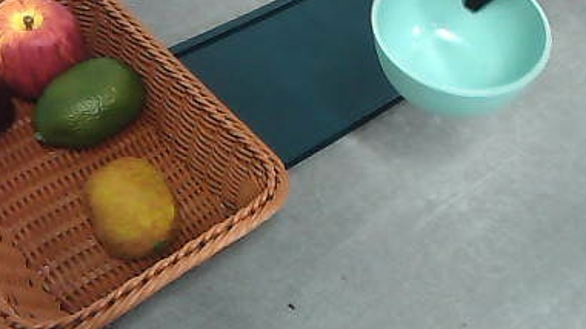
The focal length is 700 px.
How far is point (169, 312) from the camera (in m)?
0.47
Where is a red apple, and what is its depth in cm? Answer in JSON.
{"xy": [34, 42], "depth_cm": 50.6}
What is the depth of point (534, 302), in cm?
51.2
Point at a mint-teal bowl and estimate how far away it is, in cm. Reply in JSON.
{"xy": [454, 59], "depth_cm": 56.0}
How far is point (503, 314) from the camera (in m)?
0.50
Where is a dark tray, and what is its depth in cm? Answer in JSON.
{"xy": [293, 65], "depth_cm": 62.5}
